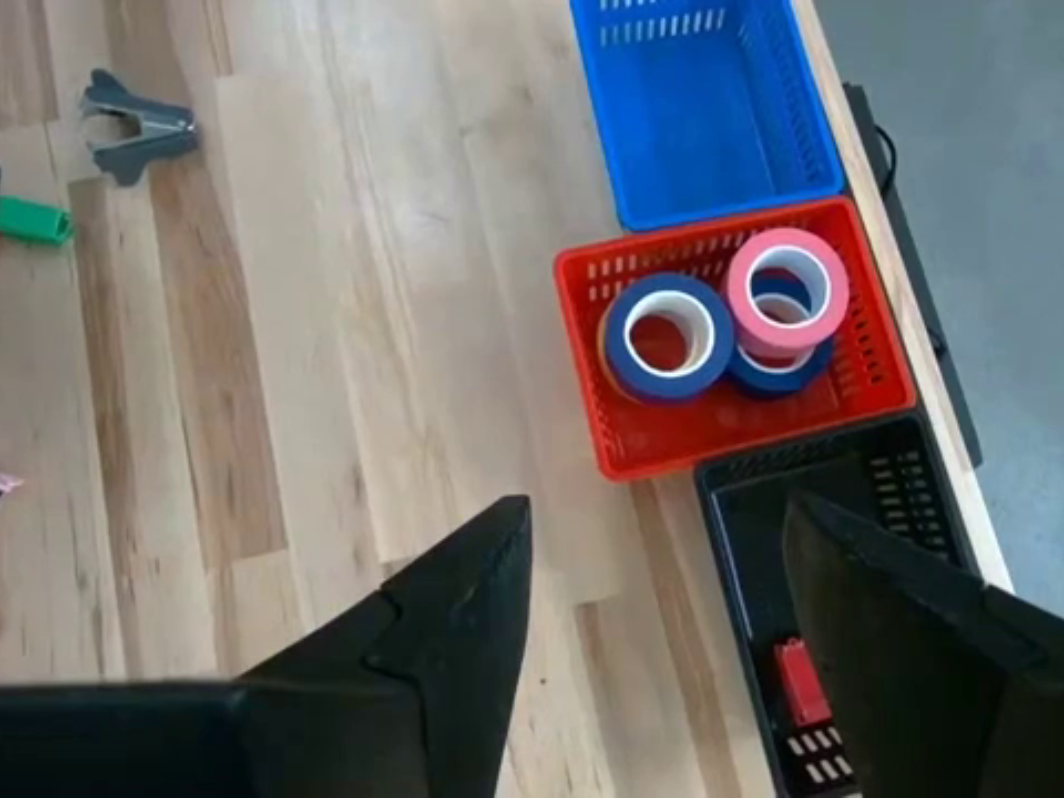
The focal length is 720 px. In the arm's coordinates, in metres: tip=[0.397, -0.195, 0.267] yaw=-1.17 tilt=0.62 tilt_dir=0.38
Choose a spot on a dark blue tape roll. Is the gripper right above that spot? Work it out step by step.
Dark blue tape roll: at (668, 340)
Going straight down, the gripper lands at: (612, 567)
Gap right in the image ≈ 0.030 m
Gap up in the image ≈ 0.121 m
Image right, in the arm's axes = (cos(yaw), sin(yaw)) = (cos(-1.17), sin(-1.17)) = (0.390, -0.921)
Image up, in the arm's axes = (-sin(yaw), cos(yaw)) = (0.921, 0.390)
Move = gap right × image right + gap up × image up = 0.030 × (0.390, -0.921) + 0.121 × (0.921, 0.390) = (0.123, 0.020) m
Goal = tip + move = (0.397, -0.195) + (0.123, 0.020) = (0.520, -0.175) m
Distance to move = √(0.123² + 0.020²) = 0.125 m
Lined up (within 0.02 m)? 0.125 ≥ 0.02, so no
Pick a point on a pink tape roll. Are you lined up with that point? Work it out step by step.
Pink tape roll: at (788, 289)
Going straight down, the gripper lands at: (612, 567)
Gap right in the image ≈ 0.092 m
Gap up in the image ≈ 0.141 m
Image right, in the arm's axes = (cos(yaw), sin(yaw)) = (cos(-1.17), sin(-1.17)) = (0.390, -0.921)
Image up, in the arm's axes = (-sin(yaw), cos(yaw)) = (0.921, 0.390)
Move = gap right × image right + gap up × image up = 0.092 × (0.390, -0.921) + 0.141 × (0.921, 0.390) = (0.166, -0.030) m
Goal = tip + move = (0.397, -0.195) + (0.166, -0.030) = (0.563, -0.225) m
Distance to move = √(0.166² + (-0.030)²) = 0.169 m
Lined up (within 0.02 m)? 0.169 ≥ 0.02, so no
